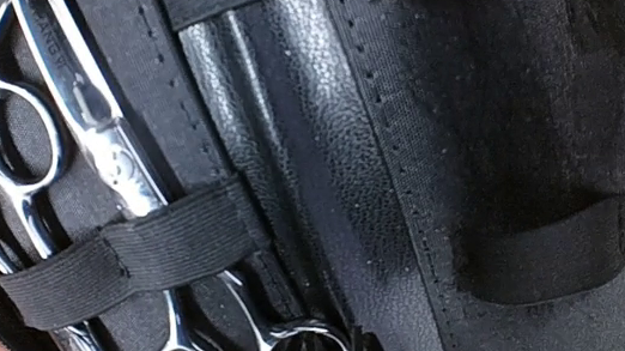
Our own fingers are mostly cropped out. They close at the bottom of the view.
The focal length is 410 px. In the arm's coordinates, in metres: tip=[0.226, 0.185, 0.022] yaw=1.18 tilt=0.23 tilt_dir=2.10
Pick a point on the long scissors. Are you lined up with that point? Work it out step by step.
Long scissors: at (91, 112)
Going straight down, the gripper lands at: (333, 345)
Error right in the picture: about -0.050 m
Error up in the picture: about 0.063 m
Picture right, in the arm's axes = (cos(yaw), sin(yaw)) = (cos(1.18), sin(1.18)) = (0.381, 0.925)
Picture up, in the arm's axes = (-sin(yaw), cos(yaw)) = (-0.925, 0.381)
Move = error right * picture right + error up * picture up = -0.050 * (0.381, 0.925) + 0.063 * (-0.925, 0.381) = (-0.077, -0.022) m
New position = tip + move = (0.226, 0.185) + (-0.077, -0.022) = (0.149, 0.163) m
Length of the move = sqrt((-0.077)^2 + (-0.022)^2) = 0.080 m
Lined up (within 0.02 m)? 0.080 >= 0.02, so no
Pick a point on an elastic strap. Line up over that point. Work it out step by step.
Elastic strap: at (206, 231)
Going straight down, the gripper lands at: (333, 345)
Error right in the picture: about -0.027 m
Error up in the picture: about 0.034 m
Picture right, in the arm's axes = (cos(yaw), sin(yaw)) = (cos(1.18), sin(1.18)) = (0.381, 0.925)
Picture up, in the arm's axes = (-sin(yaw), cos(yaw)) = (-0.925, 0.381)
Move = error right * picture right + error up * picture up = -0.027 * (0.381, 0.925) + 0.034 * (-0.925, 0.381) = (-0.042, -0.012) m
New position = tip + move = (0.226, 0.185) + (-0.042, -0.012) = (0.184, 0.173) m
Length of the move = sqrt((-0.042)^2 + (-0.012)^2) = 0.044 m
Lined up before the move (within 0.02 m)? 0.044 >= 0.02, so no
